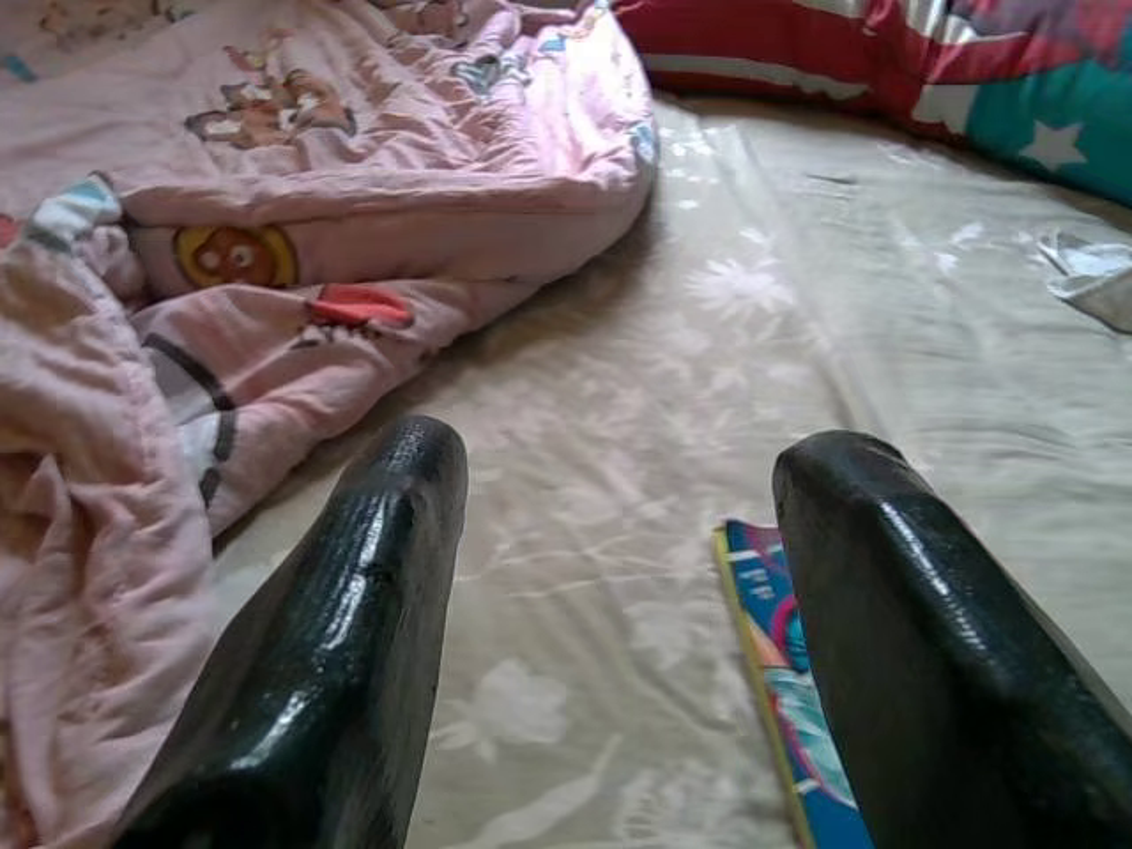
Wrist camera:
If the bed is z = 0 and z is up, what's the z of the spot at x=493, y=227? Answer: 6.6 cm.
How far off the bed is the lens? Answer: 31.6 cm.
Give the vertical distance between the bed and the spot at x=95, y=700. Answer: 4.7 cm.
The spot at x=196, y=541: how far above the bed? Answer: 5.1 cm.
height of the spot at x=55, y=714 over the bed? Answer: 4.3 cm.
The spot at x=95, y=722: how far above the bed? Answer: 4.7 cm.
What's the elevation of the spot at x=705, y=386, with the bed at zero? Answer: 0.0 cm.
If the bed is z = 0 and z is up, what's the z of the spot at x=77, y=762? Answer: 4.4 cm.
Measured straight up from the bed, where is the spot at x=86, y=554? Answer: 5.7 cm.
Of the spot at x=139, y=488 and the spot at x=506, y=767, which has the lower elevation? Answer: The spot at x=506, y=767.
